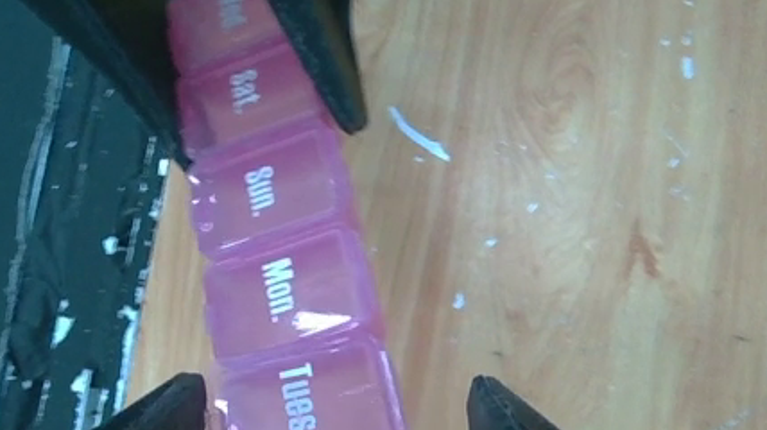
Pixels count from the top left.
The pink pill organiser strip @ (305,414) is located 0.008 m from the end effector's fingertips.
